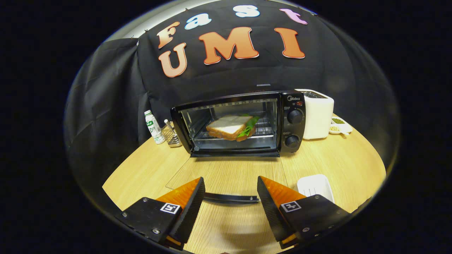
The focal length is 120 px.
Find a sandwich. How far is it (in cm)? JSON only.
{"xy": [233, 128], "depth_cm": 27.5}
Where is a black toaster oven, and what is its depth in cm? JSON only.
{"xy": [278, 107], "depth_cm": 22.5}
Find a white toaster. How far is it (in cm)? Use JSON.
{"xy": [319, 103], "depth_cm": 24.6}
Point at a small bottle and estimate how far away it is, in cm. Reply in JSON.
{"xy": [151, 122], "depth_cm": 42.5}
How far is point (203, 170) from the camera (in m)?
0.300
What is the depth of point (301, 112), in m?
0.209
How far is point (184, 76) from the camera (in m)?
0.662
